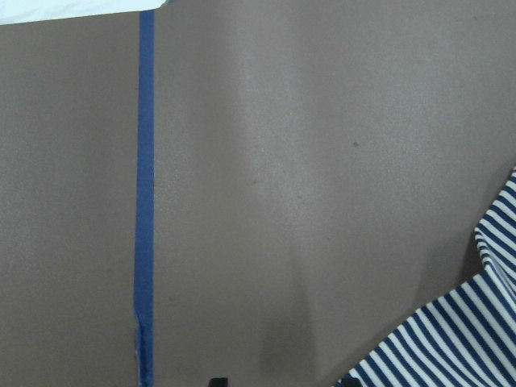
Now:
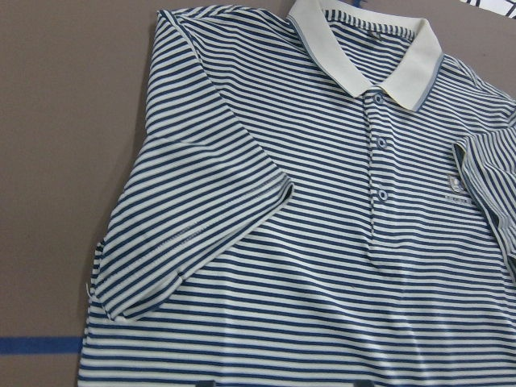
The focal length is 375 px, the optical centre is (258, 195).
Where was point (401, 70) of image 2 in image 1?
out of view
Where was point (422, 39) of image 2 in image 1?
out of view
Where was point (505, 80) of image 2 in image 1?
out of view
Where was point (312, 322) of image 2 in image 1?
out of view
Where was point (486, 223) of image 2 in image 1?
out of view
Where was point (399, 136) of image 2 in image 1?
out of view
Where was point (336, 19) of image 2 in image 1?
out of view
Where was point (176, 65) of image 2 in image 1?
out of view
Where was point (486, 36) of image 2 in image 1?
out of view
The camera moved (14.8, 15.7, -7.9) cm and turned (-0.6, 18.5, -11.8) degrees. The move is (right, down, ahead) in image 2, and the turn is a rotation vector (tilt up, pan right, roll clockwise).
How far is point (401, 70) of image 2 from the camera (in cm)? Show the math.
In image 1: out of view, so can't triangulate
Depth ≈ 39.2 cm
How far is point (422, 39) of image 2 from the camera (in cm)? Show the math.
In image 1: out of view, so can't triangulate
Depth ≈ 41.1 cm
